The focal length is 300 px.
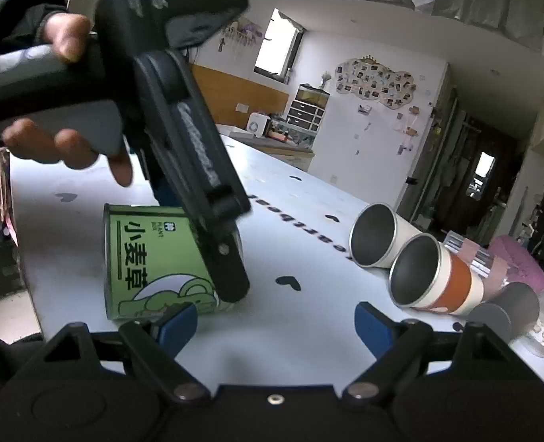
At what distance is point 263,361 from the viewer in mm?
169

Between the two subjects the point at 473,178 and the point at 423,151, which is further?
the point at 473,178

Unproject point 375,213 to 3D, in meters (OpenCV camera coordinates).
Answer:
(0.126, -0.010, 0.343)

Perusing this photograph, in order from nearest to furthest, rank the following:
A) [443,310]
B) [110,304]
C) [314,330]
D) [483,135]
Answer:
[110,304] < [314,330] < [443,310] < [483,135]

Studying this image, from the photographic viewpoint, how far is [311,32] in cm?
293.3

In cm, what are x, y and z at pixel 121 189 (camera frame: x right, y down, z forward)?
(-18.8, -4.1, 33.5)

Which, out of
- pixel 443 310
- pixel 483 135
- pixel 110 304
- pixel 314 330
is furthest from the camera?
pixel 483 135

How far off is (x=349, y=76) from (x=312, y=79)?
439 mm

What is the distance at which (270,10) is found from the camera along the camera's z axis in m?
2.402

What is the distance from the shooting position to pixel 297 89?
3.020m

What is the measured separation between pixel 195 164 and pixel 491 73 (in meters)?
2.845

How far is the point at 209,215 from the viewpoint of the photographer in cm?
9.6

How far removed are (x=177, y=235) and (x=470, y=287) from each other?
11.16 inches

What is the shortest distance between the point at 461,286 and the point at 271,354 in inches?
8.02

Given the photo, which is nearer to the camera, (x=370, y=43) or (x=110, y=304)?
(x=110, y=304)

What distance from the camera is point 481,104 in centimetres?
273.2

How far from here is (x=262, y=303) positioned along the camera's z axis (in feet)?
0.735

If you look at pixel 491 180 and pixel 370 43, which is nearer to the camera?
pixel 370 43

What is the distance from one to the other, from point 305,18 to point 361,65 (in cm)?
77.9

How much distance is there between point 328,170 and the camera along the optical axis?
307.7 cm

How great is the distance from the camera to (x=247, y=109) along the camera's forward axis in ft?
9.410

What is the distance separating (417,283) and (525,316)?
0.450 ft

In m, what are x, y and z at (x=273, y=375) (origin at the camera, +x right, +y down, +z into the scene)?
(0.001, 0.093, 0.160)
